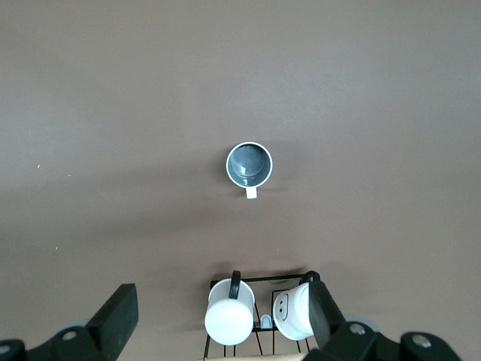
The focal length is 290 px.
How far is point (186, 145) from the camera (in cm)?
60.7
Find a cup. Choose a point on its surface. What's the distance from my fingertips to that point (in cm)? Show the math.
Where the fingertips would meet: at (223, 287), depth ≈ 16.4 cm
Cup: at (249, 161), depth ≈ 61.0 cm
Forward = object depth − fingertip depth = 61.0 − 16.4 = 44.6 cm
Right of the fingertips ≈ 2.6 cm
Down from the fingertips ≈ -10.2 cm
Total distance = √(forward² + right² + down²) = √(44.6² + 2.6² + (-10.2)²) = 45.8 cm
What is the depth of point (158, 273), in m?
0.662
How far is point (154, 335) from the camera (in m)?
0.692
